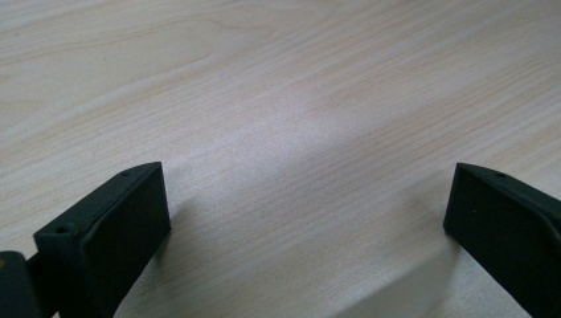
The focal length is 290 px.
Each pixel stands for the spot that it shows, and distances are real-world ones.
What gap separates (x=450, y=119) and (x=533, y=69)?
0.156 feet

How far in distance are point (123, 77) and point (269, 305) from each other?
96 millimetres

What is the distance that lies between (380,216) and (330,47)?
2.77 inches

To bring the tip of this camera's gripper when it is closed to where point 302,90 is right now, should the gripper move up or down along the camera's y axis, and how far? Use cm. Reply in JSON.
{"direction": "up", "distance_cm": 3.3}

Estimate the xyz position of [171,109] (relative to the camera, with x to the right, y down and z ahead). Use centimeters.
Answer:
(-3.9, -1.8, 10.3)

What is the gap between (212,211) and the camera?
0.088 meters

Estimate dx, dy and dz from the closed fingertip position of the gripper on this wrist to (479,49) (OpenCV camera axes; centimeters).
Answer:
(7.4, -5.3, 0.5)

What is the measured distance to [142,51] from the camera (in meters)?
0.115

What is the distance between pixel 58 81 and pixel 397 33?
0.136m

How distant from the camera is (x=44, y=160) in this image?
0.094 m

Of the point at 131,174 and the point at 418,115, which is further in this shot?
the point at 418,115

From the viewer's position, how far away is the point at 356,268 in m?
0.082

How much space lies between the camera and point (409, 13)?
0.127m

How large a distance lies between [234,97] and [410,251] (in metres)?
0.077

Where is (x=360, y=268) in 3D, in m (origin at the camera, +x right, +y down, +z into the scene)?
(0.023, 0.031, 0.082)

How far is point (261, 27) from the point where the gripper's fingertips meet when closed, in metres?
0.066

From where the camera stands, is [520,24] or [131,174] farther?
[520,24]

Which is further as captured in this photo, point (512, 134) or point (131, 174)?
point (512, 134)

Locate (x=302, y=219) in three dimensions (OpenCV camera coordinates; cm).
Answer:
(0.7, 1.8, 8.8)

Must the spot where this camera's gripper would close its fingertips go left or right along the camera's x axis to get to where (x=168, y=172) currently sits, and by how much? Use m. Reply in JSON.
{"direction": "left", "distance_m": 0.046}

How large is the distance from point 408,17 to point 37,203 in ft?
0.514

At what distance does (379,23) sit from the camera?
123 millimetres

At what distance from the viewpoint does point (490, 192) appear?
6.4 cm

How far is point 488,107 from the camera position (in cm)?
10.7

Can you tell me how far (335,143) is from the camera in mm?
99
